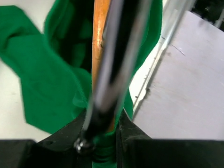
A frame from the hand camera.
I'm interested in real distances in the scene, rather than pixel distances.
**The point at x=202, y=85 and the point at x=29, y=28: distance?**
Approximately 393 millimeters

**Where along the depth axis is the point at x=202, y=85, counting from the camera?**
Approximately 420 millimeters

**Find the real distance, not the image one, between the point at x=151, y=74 and the point at x=201, y=63.**
Approximately 122 millimeters

**distance from camera to the point at x=36, y=61?**
Approximately 368 millimeters

**Estimate, in the real 3D scene, the distance from the point at x=169, y=32 to the point at x=36, y=61.**
Approximately 293 millimeters

